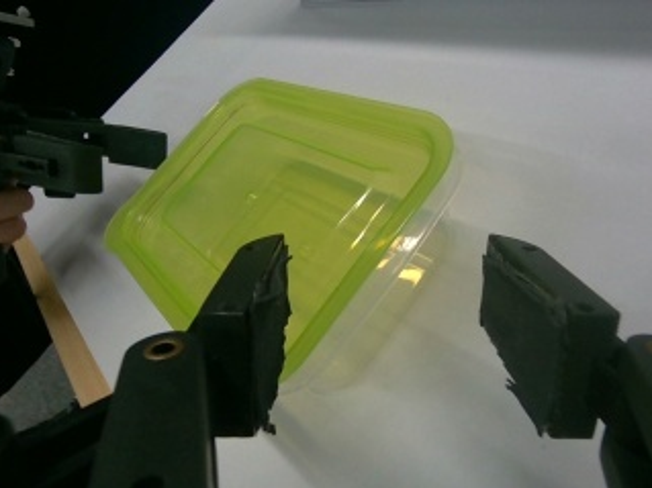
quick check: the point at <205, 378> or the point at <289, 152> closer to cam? The closer one is the point at <205, 378>.
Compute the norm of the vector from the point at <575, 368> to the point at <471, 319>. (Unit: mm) I'd say 94mm.
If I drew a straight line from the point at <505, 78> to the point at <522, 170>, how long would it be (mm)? I get 59mm.
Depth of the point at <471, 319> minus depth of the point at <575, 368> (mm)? Around 93mm deeper.
